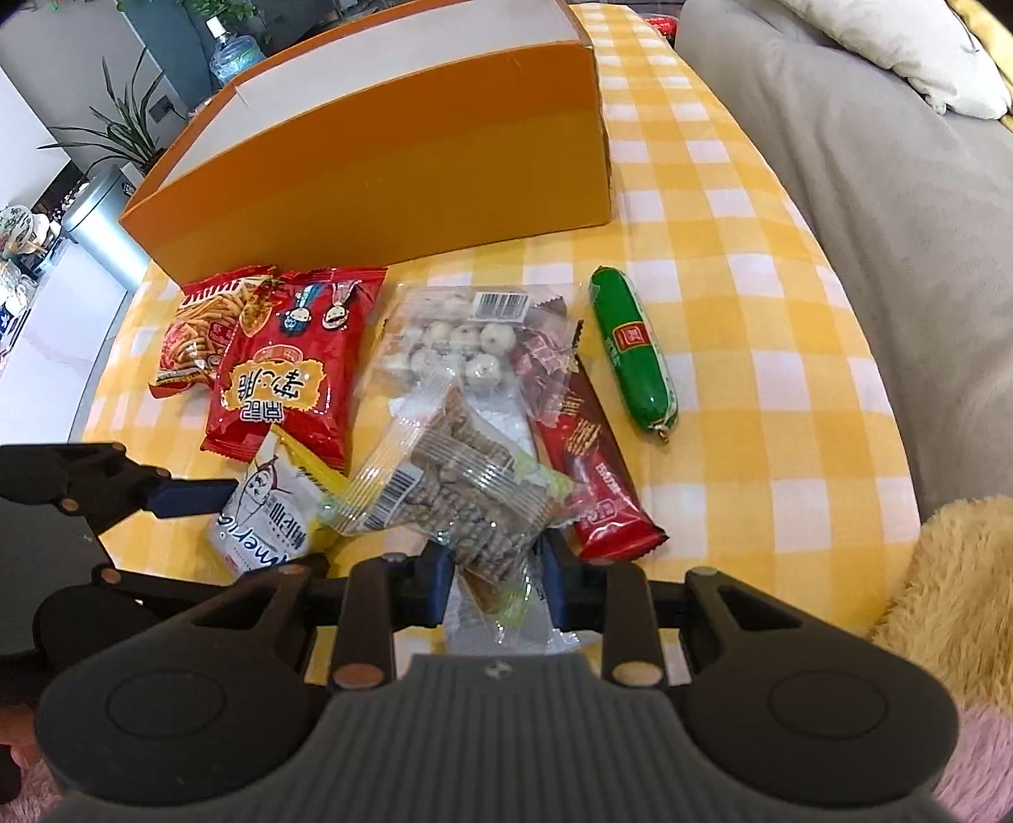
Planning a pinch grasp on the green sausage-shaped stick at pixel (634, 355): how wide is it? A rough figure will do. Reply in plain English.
A gripper closing on the green sausage-shaped stick at pixel (634, 355) needs an opening of about 2 centimetres.
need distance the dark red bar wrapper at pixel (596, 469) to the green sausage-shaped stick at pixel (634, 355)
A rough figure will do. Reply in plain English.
The vector from the dark red bar wrapper at pixel (596, 469) to the green sausage-shaped stick at pixel (634, 355) has a length of 5 centimetres.
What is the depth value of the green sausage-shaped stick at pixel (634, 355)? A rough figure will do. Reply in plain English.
The camera is separated from the green sausage-shaped stick at pixel (634, 355) by 19 centimetres.
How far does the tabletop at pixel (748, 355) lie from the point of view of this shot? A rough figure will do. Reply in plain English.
The distance from the camera to the tabletop at pixel (748, 355) is 20 centimetres.
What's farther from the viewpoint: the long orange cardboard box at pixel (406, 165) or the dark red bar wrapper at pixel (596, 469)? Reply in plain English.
Of the long orange cardboard box at pixel (406, 165) and the dark red bar wrapper at pixel (596, 469), the more distant from the viewpoint is the long orange cardboard box.
